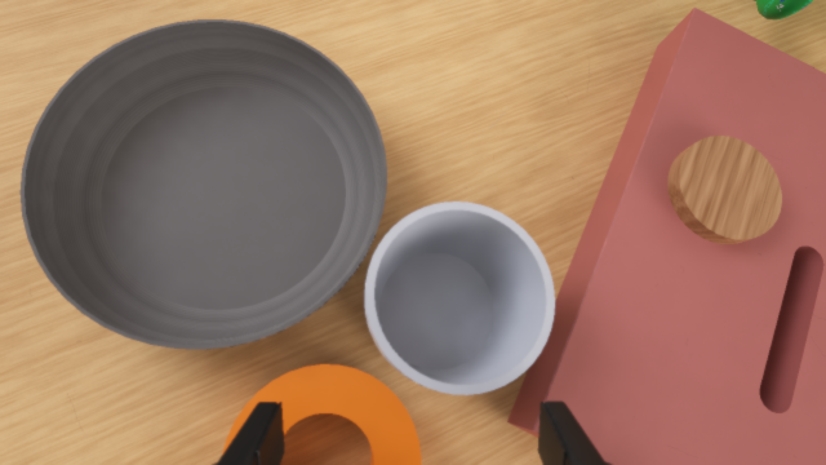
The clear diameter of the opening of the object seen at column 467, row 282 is 51 millimeters.
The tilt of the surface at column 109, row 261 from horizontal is 34 degrees.
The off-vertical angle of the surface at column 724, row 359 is 90 degrees.
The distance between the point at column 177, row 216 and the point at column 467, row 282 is 109 millimeters.
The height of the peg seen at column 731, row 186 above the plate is 7 millimeters.
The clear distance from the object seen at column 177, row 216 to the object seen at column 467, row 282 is 4 millimeters.
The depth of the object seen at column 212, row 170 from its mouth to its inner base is 22 millimeters.
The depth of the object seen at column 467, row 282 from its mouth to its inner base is 42 millimeters.
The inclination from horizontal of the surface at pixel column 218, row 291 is 0 degrees.
